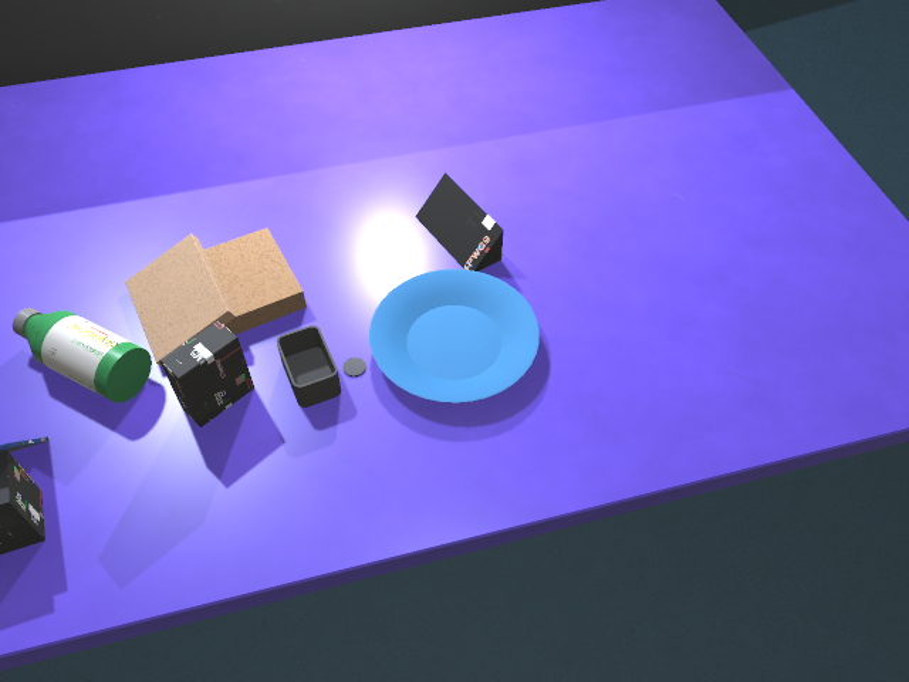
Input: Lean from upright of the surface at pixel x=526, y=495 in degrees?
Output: 90°
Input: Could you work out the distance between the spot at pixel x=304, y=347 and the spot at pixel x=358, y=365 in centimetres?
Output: 6.0 cm
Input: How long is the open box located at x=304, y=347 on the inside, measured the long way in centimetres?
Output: 6.4 cm
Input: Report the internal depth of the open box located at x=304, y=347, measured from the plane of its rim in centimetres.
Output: 3.3 cm
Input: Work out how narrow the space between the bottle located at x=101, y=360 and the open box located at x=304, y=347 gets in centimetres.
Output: 12.5 cm
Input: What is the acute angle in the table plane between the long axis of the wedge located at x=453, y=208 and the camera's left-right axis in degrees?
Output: 56°
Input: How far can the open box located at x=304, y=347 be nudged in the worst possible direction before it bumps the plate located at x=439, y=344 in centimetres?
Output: 4.0 cm
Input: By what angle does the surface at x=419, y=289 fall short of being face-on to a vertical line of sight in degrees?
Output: 25°
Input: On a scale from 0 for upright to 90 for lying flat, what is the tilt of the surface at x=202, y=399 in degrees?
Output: 0°
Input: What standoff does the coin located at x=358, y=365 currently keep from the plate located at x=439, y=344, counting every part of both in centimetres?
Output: 2.0 cm
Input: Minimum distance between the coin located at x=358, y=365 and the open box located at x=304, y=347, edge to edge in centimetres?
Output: 1.0 cm
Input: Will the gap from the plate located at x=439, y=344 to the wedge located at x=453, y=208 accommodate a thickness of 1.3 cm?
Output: Yes
